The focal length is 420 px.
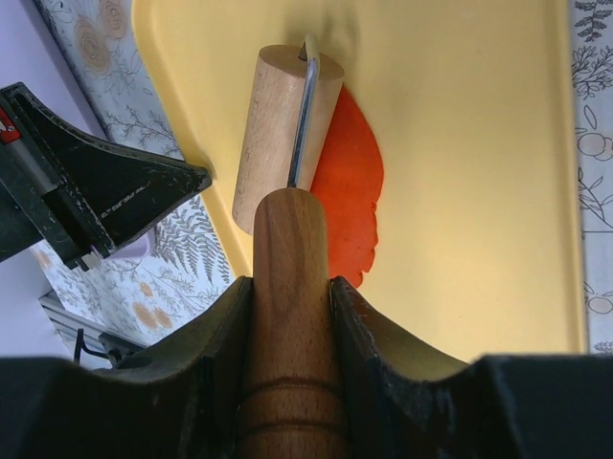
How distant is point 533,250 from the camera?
0.634 ft

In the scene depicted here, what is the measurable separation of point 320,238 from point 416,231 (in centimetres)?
9.9

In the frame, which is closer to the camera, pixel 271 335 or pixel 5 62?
pixel 271 335

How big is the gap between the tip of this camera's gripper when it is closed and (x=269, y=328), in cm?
3.8

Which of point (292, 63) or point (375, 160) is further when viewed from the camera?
point (375, 160)

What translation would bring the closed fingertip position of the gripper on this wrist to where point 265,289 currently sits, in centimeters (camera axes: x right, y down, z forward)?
(-0.7, -0.2, -2.6)

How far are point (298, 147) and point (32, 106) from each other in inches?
5.53

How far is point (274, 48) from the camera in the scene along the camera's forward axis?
0.184 m

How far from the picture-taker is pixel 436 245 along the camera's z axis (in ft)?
0.722

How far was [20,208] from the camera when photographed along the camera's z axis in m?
0.207

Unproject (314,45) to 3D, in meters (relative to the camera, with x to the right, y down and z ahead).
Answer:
(0.003, -0.077, 0.173)

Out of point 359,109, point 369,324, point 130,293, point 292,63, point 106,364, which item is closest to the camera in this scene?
point 369,324

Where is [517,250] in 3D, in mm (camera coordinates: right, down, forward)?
(100, 10, 197)

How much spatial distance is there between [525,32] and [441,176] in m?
0.068

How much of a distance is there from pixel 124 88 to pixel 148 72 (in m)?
0.047

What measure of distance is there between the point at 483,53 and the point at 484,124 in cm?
2.9

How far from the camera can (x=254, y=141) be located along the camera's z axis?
0.637 feet

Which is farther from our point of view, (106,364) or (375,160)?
(106,364)

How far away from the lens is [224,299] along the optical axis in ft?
0.384

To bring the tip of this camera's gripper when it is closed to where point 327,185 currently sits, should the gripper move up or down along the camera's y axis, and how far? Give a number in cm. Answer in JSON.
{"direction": "up", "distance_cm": 4.5}

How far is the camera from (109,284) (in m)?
0.498

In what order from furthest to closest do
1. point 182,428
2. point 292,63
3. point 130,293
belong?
point 130,293
point 292,63
point 182,428

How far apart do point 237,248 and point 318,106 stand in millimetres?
161

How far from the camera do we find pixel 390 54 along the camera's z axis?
7.32 inches

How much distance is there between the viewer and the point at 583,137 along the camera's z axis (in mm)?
163

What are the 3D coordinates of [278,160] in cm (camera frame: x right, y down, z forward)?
(-1.3, -3.2, 19.4)

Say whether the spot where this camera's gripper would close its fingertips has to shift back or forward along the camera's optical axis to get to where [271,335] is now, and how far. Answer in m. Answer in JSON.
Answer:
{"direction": "back", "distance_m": 0.040}
